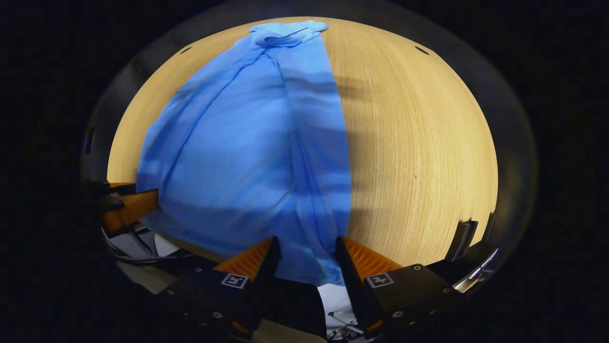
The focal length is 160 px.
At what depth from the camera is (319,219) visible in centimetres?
12.8

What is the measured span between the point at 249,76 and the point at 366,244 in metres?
0.26

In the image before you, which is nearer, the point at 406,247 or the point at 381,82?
the point at 406,247

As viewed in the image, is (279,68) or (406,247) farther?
(279,68)

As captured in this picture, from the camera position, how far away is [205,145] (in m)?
0.14

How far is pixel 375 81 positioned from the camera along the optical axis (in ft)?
0.50

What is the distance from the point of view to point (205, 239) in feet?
0.42

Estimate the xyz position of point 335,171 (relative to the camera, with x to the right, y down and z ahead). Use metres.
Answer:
(0.027, -0.004, 0.135)

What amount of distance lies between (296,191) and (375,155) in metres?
0.09

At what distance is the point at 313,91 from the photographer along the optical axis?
145mm

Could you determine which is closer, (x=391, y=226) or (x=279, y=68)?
(x=391, y=226)

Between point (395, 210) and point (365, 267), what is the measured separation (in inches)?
3.06

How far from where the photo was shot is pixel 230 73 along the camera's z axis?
0.15m

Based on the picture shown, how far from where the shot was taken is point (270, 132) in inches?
5.55

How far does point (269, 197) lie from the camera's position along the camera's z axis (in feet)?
0.44

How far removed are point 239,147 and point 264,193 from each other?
0.190 ft

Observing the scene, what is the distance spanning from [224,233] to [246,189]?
0.06 meters

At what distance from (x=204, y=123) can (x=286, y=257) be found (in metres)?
0.19

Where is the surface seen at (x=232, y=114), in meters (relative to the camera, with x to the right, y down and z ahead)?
(-0.082, -0.078, 0.145)

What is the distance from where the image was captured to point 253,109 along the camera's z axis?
14.5 cm

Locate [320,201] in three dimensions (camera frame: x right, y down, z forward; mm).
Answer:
(13, 25, 130)
